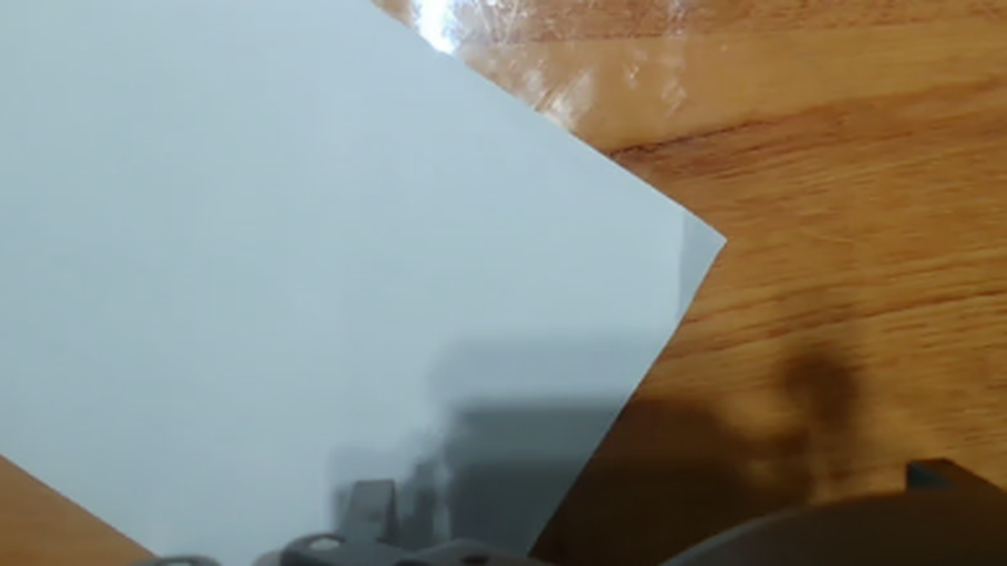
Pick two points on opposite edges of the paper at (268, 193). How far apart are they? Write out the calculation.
Real size: about 21.0 cm
Endpoints: (72, 497), (384, 16)
Size in the image = sqrt((384 - 72)^2 + (497 - 16)^2) = 573 px
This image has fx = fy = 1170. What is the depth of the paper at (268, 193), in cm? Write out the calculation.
Distance from the camera = focal length * real size / size in the image = 1170 * 21.0 / 573 = 42.9 cm
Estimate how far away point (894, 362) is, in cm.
42.8
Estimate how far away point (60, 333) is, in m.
0.429
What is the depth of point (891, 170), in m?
0.426
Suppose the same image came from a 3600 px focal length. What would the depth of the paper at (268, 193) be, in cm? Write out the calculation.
Distance from the camera = focal length * real size / size in the image = 3600 * 21.0 / 573 = 131.9 cm
